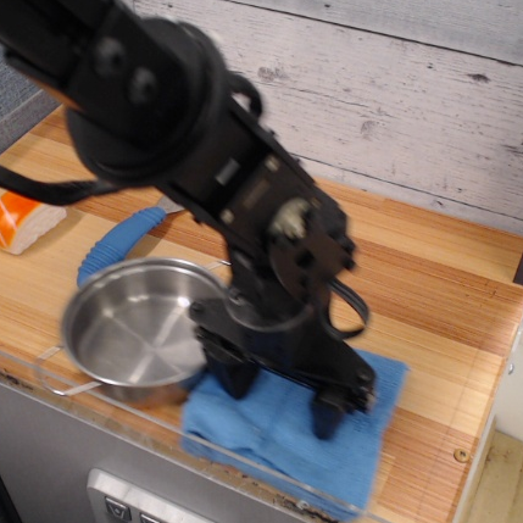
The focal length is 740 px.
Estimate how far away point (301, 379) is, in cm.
37.0
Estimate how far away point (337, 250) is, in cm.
29.3
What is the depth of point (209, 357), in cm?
38.6
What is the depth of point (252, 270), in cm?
29.4
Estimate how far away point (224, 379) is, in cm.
39.9
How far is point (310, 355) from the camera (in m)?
0.357
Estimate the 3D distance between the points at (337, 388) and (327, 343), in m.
0.022
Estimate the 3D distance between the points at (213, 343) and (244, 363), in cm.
3.3
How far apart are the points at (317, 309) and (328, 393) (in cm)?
4.3
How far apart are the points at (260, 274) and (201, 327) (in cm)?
10.9
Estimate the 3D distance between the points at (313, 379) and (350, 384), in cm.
1.8
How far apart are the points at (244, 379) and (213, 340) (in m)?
0.045
